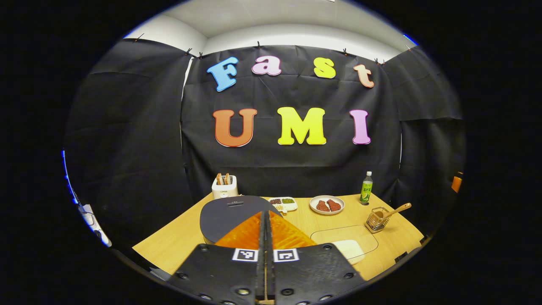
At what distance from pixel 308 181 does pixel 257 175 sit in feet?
1.106

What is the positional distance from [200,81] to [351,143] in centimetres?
121.7

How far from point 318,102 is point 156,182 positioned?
4.037ft

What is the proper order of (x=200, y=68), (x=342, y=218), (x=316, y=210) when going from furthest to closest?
(x=200, y=68) > (x=316, y=210) > (x=342, y=218)

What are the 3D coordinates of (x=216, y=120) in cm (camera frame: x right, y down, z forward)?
(-35.3, -24.6, 81.2)

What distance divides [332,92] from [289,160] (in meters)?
0.632

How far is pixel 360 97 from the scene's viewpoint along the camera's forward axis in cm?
75.5

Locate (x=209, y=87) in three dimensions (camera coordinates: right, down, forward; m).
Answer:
(-0.435, -0.546, 0.795)

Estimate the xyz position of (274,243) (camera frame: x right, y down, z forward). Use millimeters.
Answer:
(3, 73, 76)

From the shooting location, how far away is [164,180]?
679mm

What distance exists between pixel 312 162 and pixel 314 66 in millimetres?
824

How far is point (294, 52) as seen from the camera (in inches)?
30.83

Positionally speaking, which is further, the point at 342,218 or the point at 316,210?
the point at 316,210

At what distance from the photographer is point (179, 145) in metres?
0.809

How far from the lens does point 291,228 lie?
99 mm

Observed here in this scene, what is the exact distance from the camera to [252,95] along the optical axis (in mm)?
809

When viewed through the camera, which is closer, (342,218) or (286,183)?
(342,218)

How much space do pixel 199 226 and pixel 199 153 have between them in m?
0.549

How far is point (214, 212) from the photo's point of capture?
29.7 centimetres

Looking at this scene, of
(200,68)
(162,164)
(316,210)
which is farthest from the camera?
(200,68)

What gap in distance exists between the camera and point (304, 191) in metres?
0.858

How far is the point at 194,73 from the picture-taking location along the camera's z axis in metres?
0.772
